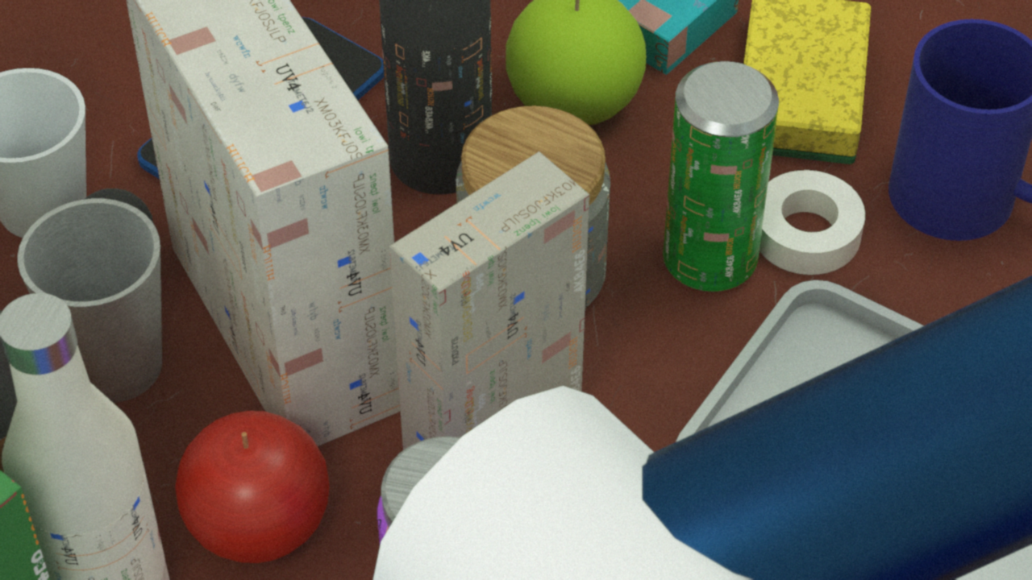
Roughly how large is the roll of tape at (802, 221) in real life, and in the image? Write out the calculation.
Real span ≈ 5.5 cm
Endpoints: (763, 216), (862, 229)
Span in pixels = √((862 - 763)² + (229 - 216)²) = 100 px
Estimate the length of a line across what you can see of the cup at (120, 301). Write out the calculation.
Real span ≈ 10.0 cm
Endpoints: (57, 208), (161, 361)
Span in pixels = √((161 - 57)² + (361 - 208)²) = 185 px
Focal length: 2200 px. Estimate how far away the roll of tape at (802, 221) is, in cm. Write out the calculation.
Distance = focal length · real span / span in pixels = 2200 · 5.5 / 100 = 121.0 cm
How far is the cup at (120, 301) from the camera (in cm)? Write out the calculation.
Distance = focal length · real span / span in pixels = 2200 · 10.0 / 185 = 118.9 cm
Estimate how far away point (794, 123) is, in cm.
126.1
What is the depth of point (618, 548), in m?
0.68
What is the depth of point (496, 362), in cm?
106.9
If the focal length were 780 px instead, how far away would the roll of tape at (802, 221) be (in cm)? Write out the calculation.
Distance = focal length · real span / span in pixels = 780 · 5.5 / 100 = 42.9 cm
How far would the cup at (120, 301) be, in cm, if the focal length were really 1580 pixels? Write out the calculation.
Distance = focal length · real span / span in pixels = 1580 · 10.0 / 185 = 85.4 cm
